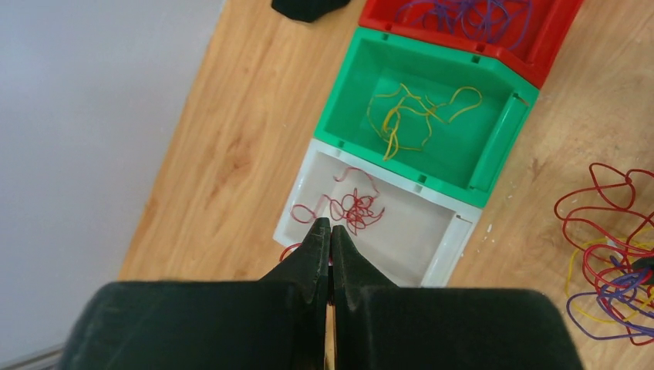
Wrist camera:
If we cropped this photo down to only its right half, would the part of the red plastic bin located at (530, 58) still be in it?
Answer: yes
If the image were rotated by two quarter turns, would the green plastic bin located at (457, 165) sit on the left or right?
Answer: left
